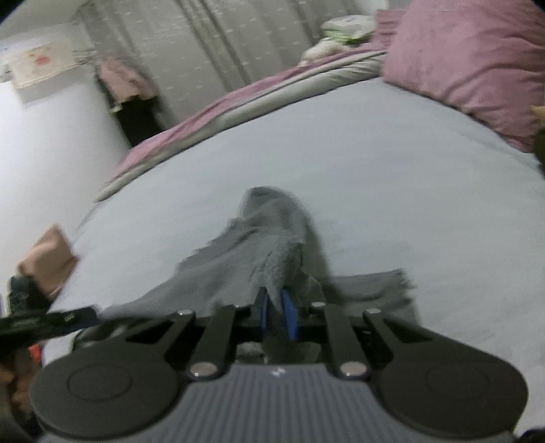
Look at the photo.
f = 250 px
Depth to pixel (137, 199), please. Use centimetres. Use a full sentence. The camera sees pixel (137, 199) at a depth of 85.2 cm.
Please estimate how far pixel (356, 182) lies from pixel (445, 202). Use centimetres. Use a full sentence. The segment joining pixel (356, 182) and pixel (445, 202) has a length of 13.7 cm.
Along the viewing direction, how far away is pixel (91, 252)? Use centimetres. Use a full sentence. Looking through the camera, pixel (91, 252) is about 69.9 cm away.
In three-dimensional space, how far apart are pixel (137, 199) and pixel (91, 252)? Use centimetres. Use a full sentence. The distance separating pixel (137, 199) and pixel (91, 252) is roughly 27.0 cm.
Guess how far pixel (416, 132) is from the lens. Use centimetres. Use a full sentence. Looking through the camera, pixel (416, 132) is about 37.5 cm away.
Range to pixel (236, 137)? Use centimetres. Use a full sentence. In camera coordinates, pixel (236, 137) has a depth of 81.7 cm.
